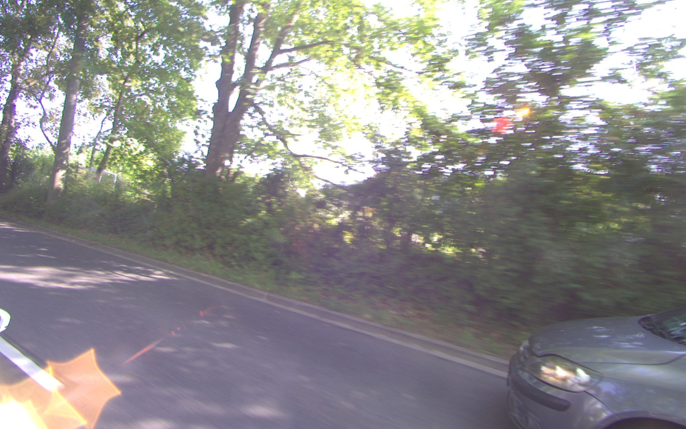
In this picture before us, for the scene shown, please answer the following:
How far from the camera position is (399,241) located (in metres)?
6.56

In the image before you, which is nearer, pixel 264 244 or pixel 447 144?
pixel 447 144

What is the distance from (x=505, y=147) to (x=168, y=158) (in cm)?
873

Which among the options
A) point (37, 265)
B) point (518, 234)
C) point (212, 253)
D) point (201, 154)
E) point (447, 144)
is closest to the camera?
point (518, 234)

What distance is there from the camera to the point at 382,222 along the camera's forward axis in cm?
690

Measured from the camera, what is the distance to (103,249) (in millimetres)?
9158

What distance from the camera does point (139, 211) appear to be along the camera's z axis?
34.2ft

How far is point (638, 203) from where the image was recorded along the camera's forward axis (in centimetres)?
522

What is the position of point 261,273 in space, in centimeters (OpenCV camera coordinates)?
(-168, 116, 734)

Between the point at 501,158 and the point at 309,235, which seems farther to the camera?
the point at 309,235

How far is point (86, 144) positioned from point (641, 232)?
17.0 meters

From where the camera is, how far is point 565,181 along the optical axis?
482cm

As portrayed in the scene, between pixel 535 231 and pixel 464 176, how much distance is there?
1926 millimetres

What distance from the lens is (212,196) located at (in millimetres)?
8920

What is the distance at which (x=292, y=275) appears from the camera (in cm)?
696

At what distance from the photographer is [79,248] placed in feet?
29.2

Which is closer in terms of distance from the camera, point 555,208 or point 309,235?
point 555,208

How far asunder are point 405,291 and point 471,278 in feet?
3.95

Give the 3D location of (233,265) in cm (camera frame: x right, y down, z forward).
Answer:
(-244, 110, 795)

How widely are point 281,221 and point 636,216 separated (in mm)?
5984

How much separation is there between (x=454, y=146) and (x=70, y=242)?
9.90 metres

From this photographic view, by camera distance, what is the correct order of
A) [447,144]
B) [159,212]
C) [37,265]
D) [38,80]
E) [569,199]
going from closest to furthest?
1. [569,199]
2. [447,144]
3. [37,265]
4. [159,212]
5. [38,80]

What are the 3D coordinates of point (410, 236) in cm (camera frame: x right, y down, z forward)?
(122, 39, 649)
